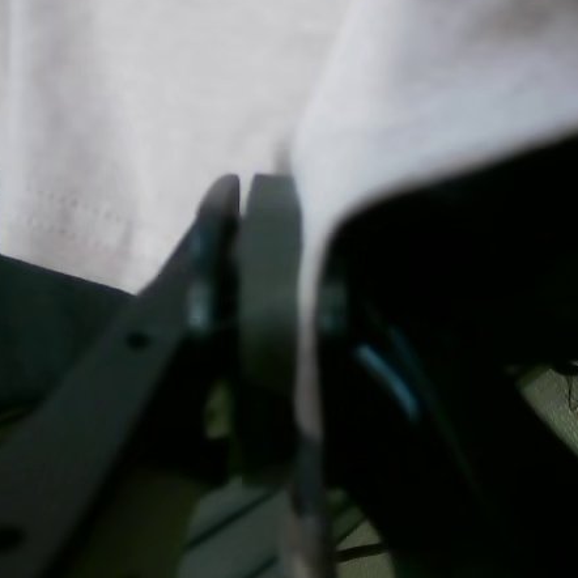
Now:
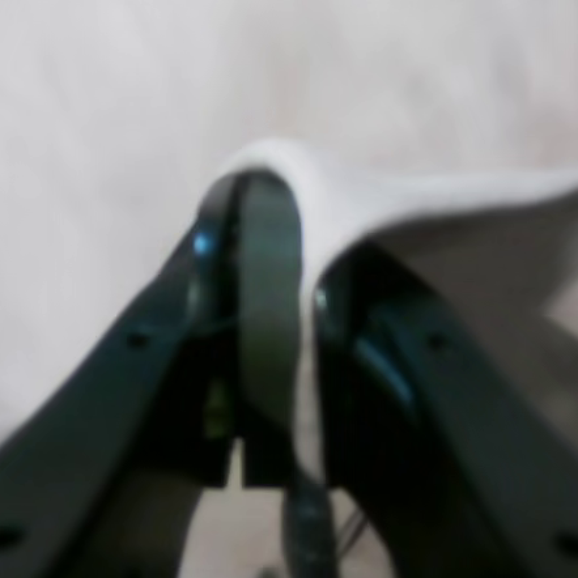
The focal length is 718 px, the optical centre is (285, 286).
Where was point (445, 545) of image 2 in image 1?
on the gripper
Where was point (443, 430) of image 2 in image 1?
on the gripper
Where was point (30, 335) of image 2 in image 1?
out of view
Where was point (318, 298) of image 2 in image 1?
moved
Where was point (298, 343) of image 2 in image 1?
moved
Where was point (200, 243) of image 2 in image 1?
on the gripper
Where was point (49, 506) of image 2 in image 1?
on the gripper
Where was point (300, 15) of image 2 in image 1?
out of view
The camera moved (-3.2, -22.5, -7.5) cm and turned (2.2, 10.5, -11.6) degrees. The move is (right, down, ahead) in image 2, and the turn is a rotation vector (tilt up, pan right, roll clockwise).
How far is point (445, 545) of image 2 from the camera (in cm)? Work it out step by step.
In image 1: it moves with the camera, so can't triangulate
Depth by eye ≈ 7.2 cm
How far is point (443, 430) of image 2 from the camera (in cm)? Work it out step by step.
In image 1: it moves with the camera, so can't triangulate
Depth by eye ≈ 7.0 cm
